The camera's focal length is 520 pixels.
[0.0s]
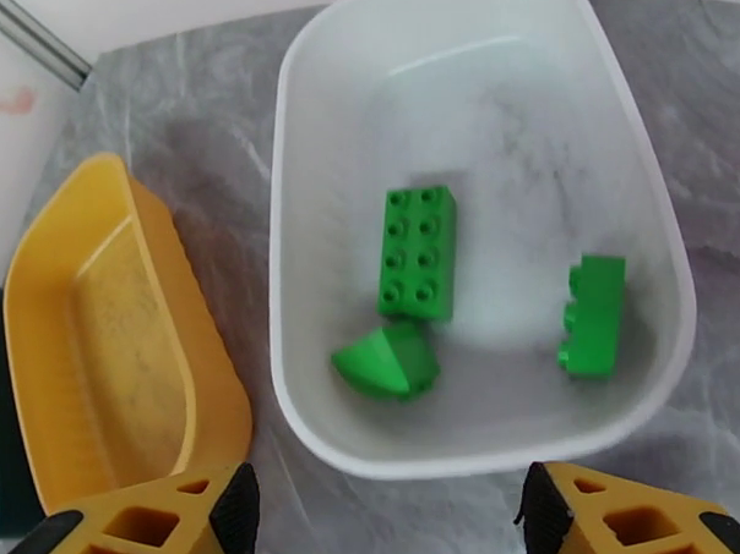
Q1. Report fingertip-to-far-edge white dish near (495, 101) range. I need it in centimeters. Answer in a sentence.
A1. The distance separating the far-edge white dish near (495, 101) from the fingertips is 23.3 cm.

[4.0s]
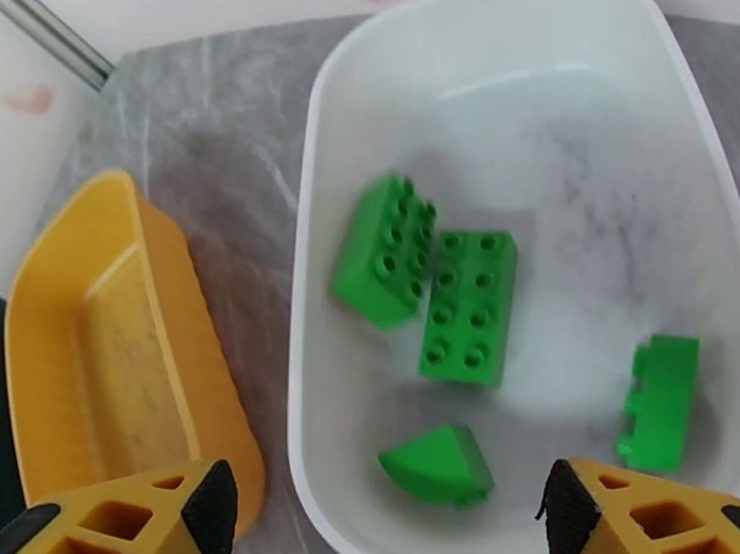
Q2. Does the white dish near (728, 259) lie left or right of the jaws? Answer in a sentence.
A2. To line up with the white dish near (728, 259), the gripper must shift right.

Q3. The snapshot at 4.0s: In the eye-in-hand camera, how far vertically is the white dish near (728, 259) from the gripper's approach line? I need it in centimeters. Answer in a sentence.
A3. Looking through the wrist camera, the vertical separation between the gripper's forward line and the white dish near (728, 259) is 1.1 cm up.

